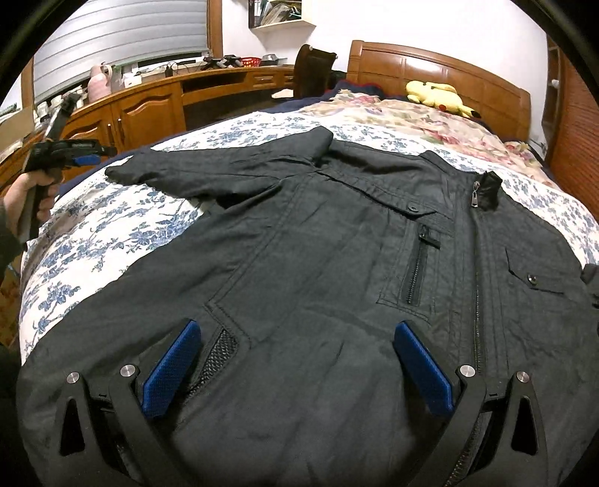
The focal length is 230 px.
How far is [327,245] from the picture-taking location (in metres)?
0.186

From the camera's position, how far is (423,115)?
3.550 ft

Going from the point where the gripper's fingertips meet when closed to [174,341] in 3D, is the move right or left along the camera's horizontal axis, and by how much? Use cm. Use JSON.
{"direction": "left", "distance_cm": 5.4}

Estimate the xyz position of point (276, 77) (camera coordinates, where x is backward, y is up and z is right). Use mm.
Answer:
(-1436, 1317, -191)

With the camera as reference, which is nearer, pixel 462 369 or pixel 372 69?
pixel 462 369

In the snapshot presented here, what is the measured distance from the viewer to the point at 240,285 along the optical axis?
0.155 meters

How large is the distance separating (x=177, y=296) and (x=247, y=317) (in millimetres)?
51

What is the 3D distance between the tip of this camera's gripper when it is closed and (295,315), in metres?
0.014

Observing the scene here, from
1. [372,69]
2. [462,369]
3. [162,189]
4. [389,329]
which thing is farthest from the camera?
[372,69]

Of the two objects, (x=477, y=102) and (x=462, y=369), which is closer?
(x=462, y=369)

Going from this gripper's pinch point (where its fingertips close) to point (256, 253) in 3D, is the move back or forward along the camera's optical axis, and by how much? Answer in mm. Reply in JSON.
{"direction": "forward", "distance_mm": 46}

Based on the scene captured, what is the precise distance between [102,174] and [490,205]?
2.326 feet

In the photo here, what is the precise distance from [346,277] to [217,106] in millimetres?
1512

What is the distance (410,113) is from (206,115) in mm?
1188

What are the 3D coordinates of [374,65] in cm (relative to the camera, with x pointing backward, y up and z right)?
(-134.8, 142.8, 54.9)

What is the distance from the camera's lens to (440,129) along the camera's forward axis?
3.012ft

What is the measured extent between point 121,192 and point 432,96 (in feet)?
5.824

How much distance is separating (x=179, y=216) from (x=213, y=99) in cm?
135.2

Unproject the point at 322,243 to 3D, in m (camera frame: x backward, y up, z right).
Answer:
(-0.187, 0.008, 0.016)

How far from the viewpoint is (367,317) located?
14.2 centimetres

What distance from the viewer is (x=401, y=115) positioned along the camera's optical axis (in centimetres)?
105.1

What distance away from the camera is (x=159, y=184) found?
287 millimetres

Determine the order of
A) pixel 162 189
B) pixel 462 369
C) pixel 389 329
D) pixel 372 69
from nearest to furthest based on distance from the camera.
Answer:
pixel 462 369, pixel 389 329, pixel 162 189, pixel 372 69

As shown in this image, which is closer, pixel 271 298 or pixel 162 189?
pixel 271 298

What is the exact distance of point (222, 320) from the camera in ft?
0.441

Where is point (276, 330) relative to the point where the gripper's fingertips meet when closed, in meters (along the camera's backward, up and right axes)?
(-0.005, -0.007, -0.015)

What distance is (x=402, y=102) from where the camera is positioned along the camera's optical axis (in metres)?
1.256
